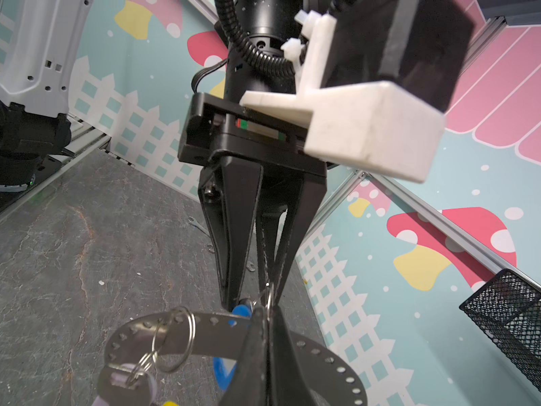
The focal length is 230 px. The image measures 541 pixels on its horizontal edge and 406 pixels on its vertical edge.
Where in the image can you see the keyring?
(191, 339)

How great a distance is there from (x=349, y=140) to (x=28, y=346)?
396 mm

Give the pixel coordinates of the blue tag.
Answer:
(240, 312)

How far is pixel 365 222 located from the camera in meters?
0.756

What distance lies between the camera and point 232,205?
11.9 cm

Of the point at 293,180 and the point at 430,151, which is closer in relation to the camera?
the point at 430,151

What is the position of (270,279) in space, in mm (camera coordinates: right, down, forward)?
(0, 45, 145)

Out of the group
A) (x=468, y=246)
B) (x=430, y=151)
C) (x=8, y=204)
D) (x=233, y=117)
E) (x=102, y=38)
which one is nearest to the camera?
(x=430, y=151)

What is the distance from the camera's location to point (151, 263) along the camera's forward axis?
0.444m

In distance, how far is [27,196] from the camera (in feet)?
1.222

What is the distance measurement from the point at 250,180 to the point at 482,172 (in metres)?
0.694

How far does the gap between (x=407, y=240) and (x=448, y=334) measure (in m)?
0.216

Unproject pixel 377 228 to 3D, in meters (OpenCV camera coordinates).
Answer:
(0.332, 0.072, 0.714)

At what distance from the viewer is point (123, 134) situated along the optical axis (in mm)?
640

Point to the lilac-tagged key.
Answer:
(125, 385)

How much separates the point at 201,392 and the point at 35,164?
42.9 centimetres

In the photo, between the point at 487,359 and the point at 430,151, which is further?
the point at 487,359

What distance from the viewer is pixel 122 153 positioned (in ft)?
2.180

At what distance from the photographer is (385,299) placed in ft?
1.993

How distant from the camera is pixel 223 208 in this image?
0.425 feet
